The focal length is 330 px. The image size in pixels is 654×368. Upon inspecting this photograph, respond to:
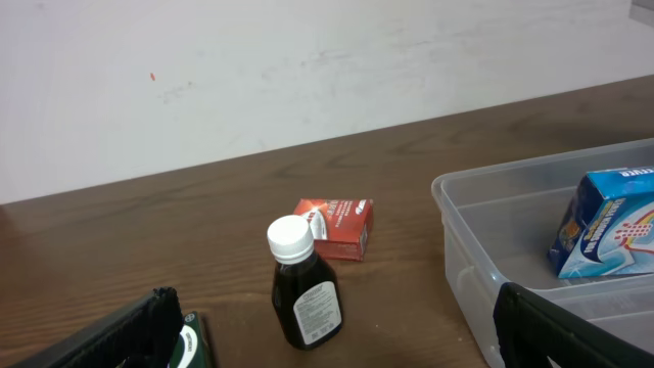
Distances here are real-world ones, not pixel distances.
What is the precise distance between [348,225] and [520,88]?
477 mm

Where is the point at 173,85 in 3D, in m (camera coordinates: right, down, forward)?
(-0.252, -0.160, 0.531)

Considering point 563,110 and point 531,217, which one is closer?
point 531,217

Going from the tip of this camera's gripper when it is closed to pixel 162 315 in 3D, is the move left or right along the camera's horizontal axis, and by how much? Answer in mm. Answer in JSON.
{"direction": "left", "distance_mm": 43}

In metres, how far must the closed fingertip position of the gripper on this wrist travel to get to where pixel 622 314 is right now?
0.176

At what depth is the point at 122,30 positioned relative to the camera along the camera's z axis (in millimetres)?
483

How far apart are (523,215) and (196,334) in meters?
0.290

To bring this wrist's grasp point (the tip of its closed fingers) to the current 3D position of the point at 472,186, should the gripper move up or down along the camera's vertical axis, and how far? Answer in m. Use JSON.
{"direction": "up", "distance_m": 0.032}

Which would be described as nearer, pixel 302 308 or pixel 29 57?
pixel 302 308

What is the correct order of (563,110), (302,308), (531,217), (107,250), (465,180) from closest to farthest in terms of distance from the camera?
1. (302,308)
2. (465,180)
3. (531,217)
4. (107,250)
5. (563,110)

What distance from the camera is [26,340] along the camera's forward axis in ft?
1.051

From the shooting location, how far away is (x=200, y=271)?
1.198ft

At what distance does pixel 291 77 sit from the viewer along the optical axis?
0.547 meters

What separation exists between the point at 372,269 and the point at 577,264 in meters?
0.170

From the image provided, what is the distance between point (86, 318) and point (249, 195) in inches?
9.23

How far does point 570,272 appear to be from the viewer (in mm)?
270

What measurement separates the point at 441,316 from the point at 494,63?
1.587ft

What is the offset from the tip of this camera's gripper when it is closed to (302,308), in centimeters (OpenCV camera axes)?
(-1.8, 5.5, 14.4)

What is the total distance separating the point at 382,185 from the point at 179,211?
11.63 inches

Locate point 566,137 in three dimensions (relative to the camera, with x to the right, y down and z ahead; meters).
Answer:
(0.345, -0.069, 0.479)

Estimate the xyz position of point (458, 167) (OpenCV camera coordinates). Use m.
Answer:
(0.179, -0.025, 0.460)

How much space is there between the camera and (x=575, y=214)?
9.80 inches

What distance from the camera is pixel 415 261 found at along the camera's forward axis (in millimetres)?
328

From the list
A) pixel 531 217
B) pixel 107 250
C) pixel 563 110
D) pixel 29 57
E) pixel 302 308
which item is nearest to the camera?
pixel 302 308

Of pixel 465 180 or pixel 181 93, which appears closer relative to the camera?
pixel 465 180

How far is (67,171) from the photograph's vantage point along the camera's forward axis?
58.3cm

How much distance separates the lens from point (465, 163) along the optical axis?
46.8 centimetres
